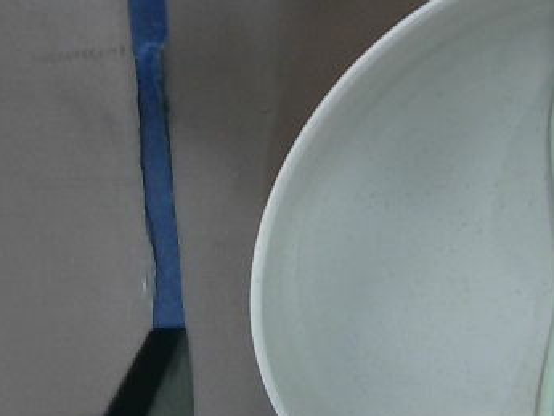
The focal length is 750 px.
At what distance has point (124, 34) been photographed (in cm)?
20.4

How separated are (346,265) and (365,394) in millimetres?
48

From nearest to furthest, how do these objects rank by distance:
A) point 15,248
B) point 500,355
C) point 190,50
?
point 190,50 < point 15,248 < point 500,355

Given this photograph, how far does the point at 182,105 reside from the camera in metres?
0.213

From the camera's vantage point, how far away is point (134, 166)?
0.219m

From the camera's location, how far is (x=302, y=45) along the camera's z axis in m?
0.207

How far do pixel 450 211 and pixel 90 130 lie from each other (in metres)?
0.109

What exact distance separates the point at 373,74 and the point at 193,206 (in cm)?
6.6

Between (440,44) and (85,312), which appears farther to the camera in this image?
(85,312)

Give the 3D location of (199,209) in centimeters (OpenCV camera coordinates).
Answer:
(-2.3, 0.0, 22.6)

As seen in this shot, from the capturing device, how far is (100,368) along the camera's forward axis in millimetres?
248

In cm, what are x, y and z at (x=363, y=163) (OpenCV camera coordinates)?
(2.6, -1.3, 22.2)

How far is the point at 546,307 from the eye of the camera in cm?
24.7

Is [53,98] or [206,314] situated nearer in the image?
[53,98]

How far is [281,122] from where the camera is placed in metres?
0.216

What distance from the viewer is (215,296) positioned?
9.40 inches

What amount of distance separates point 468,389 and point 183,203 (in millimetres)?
117

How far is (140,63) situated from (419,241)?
0.100 metres

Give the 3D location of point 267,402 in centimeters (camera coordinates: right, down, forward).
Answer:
(-0.3, 6.5, 25.8)

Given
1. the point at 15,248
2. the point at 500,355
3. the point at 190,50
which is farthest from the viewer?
the point at 500,355

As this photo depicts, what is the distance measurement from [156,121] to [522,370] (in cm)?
14.9

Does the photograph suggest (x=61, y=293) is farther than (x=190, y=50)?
Yes

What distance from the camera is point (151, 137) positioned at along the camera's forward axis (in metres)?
0.216
